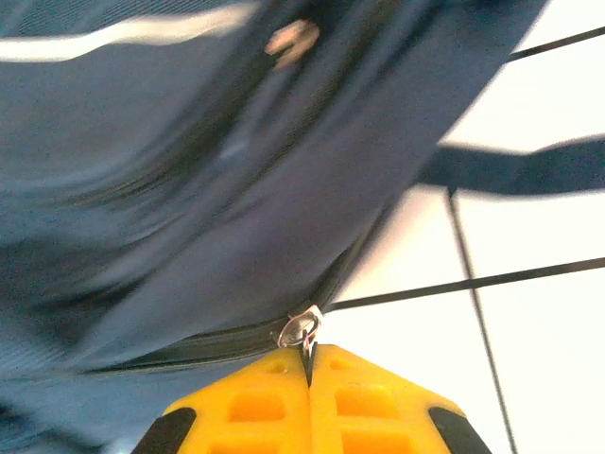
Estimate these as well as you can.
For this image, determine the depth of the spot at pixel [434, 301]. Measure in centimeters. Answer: approx. 16.3 cm
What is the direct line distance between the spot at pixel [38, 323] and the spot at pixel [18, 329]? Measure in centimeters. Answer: approx. 0.9 cm
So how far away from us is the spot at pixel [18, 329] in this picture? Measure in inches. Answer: approx. 7.0 in
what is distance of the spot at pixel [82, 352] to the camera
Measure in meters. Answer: approx. 0.173 m
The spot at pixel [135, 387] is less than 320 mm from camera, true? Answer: yes
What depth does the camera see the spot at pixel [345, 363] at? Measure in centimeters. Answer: approx. 8.0 cm
